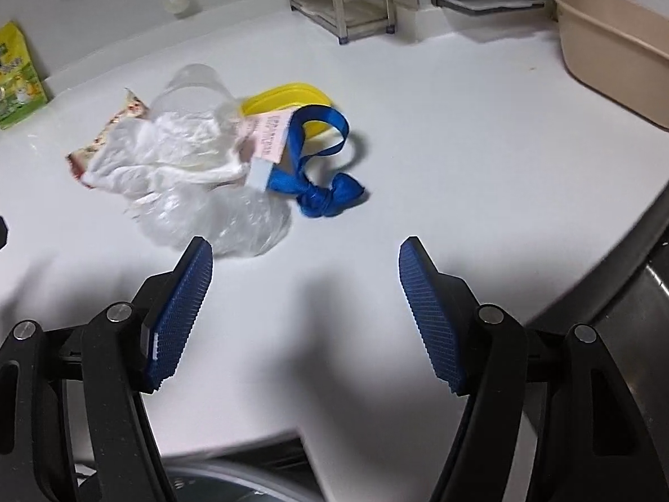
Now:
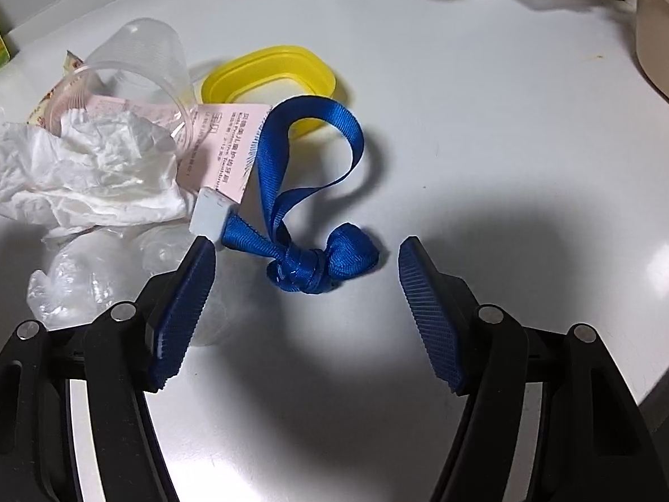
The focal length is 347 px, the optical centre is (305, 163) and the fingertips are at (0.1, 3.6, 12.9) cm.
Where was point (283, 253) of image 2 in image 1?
[306, 188]
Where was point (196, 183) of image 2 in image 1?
[248, 158]
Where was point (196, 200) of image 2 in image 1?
[250, 165]
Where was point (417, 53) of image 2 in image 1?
[387, 83]
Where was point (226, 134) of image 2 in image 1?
[265, 129]
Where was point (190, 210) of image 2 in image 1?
[246, 171]
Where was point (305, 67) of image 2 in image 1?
[309, 97]
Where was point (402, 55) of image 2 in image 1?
[376, 85]
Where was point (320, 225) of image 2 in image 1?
[326, 178]
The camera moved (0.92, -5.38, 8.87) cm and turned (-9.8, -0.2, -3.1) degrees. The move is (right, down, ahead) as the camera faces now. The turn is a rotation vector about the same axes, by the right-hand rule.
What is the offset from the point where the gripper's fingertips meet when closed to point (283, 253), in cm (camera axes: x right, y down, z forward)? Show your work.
In image 1: (306, 188)
Lens distortion: small
Corrected for the turn = (306, 188) rotated by (9.8, 0.2, 3.1) degrees = (307, 129)
Shift in y = 129 − 253 = -124 px
Pixels from centre = 129 − 163 = -34 px
Depth = (focal length × move down − pixels from centre × move ahead) / shift = (347 × (-5.38) − (-34) × 8.87) / (-124) = (-1866.86 − (-301.58)) / (-124) = -1565.28 / (-124) = 12.6 cm
Right of the camera = (x − centre x) × depth / focal length = (283 − 305) × 12.6 / 347 = -0.8 cm
Down from the camera = (y − centre y) × depth / focal length = (253 − 163) × 12.6 / 347 = 3.3 cm
Offset = (right, down, depth) − fingertips = (-0.8, 3.3, 12.6) − (0.1, 3.6, 12.9) = (-0.9, -0.3, -0.3) cm
Between the fingers? yes
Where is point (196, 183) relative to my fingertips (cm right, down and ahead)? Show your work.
In image 1: (248, 158)
Lens distortion: small
Corrected for the turn = (248, 158) rotated by (9.8, 0.2, 3.1) degrees = (250, 95)
Shift in y = 95 − 183 = -88 px
Pixels from centre = 95 − 163 = -68 px
Depth = (focal length × move down − pixels from centre × move ahead) / shift = (347 × (-5.38) − (-68) × 8.87) / (-88) = (-1866.86 − (-603.16)) / (-88) = -1263.7 / (-88) = 14.4 cm
Right of the camera ≈ -4.7 cm
Down from the camera ≈ 0.8 cm
Offset = (right, down, depth) − fingertips = (-4.7, 0.8, 14.4) − (0.1, 3.6, 12.9) = (-4.8, -2.8, 1.5) cm
Between the fingers? no
